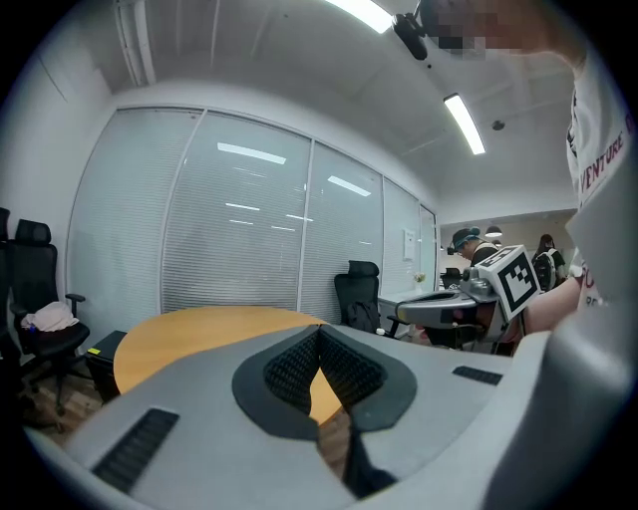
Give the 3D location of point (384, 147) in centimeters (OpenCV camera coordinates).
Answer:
(100.2, -161.0, 191.9)

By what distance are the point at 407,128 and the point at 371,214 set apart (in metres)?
1.92

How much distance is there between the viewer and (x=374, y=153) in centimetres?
178.9

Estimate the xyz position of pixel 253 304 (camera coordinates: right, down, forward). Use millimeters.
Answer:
(-493, 391, 1062)

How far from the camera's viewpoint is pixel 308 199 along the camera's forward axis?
1.28m

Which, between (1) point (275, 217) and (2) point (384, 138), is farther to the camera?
(2) point (384, 138)

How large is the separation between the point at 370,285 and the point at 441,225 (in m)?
2.65

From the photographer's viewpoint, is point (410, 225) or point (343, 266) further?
point (410, 225)

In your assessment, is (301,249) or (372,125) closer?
(301,249)

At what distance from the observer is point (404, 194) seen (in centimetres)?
205.3

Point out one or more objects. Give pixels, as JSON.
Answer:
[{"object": "tabletop", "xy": [180, 340]}]

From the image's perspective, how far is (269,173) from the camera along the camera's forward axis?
113.4cm

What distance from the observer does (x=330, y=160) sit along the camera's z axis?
4.640ft

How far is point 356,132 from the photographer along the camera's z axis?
165.5cm

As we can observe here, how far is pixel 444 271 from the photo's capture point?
2638 millimetres

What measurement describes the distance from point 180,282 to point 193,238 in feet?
1.06

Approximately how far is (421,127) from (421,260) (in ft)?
7.49

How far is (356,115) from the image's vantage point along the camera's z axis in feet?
5.51
